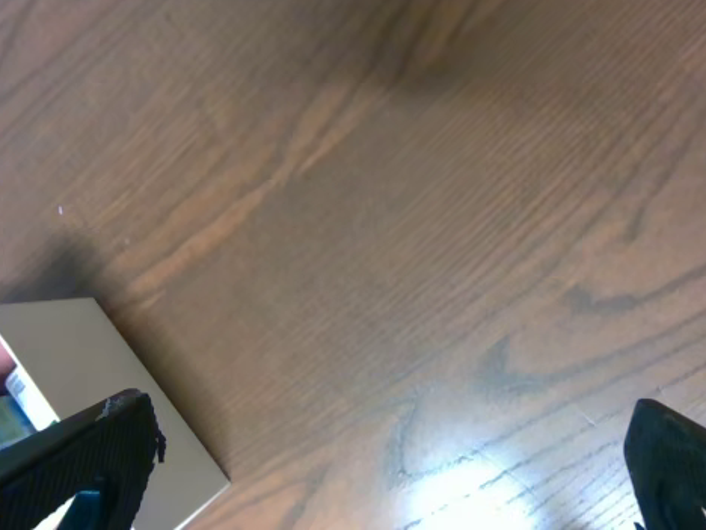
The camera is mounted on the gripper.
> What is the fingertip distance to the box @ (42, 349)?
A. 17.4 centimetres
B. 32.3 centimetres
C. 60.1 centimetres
B.
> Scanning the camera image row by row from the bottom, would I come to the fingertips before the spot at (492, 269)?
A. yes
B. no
A.
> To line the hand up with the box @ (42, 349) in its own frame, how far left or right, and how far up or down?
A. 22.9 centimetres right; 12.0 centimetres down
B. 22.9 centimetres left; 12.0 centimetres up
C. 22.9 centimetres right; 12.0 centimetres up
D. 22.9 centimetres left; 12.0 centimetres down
D.
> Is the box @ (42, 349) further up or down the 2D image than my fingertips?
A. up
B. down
A.
